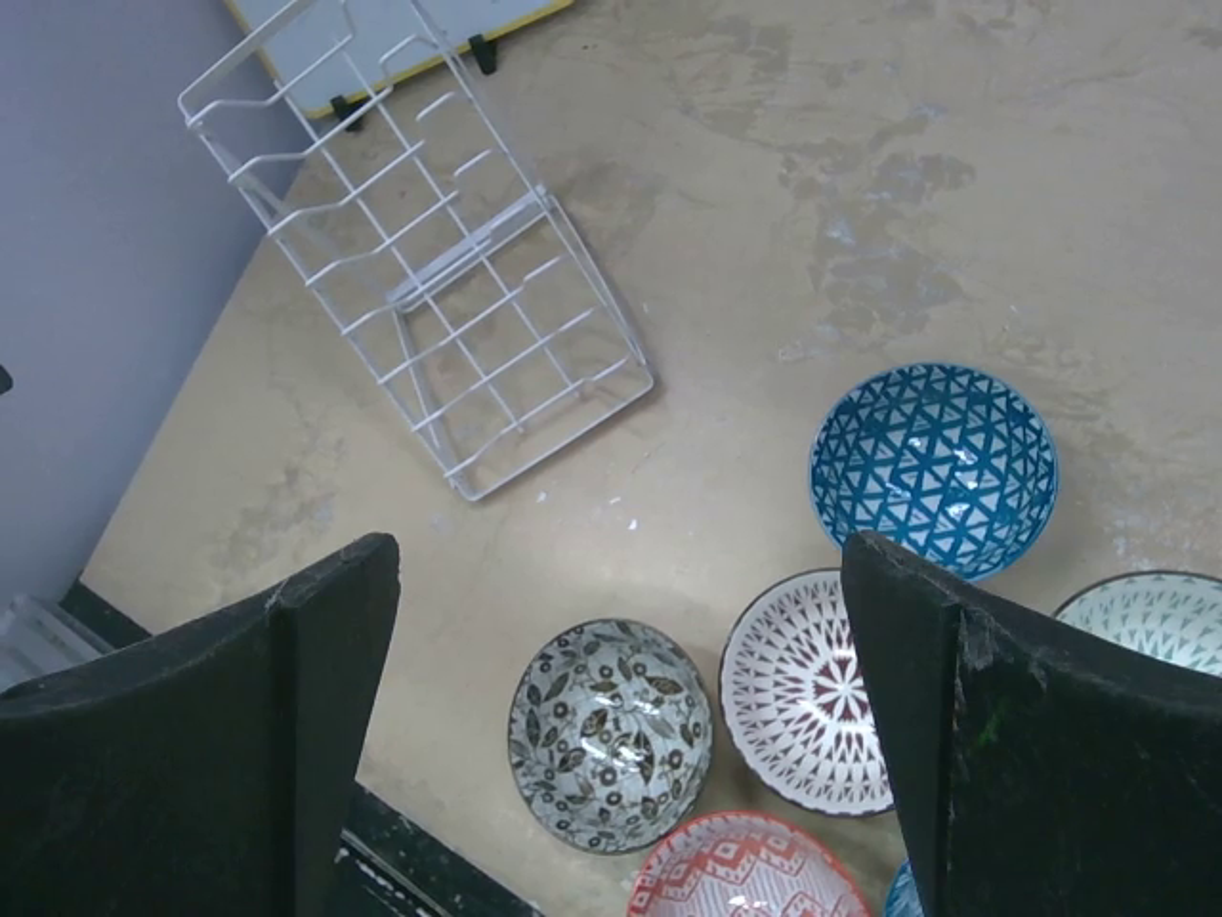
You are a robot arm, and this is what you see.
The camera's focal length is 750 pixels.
* **the leaf-patterned bowl near 608,715 span across (centimeters):** 11.1
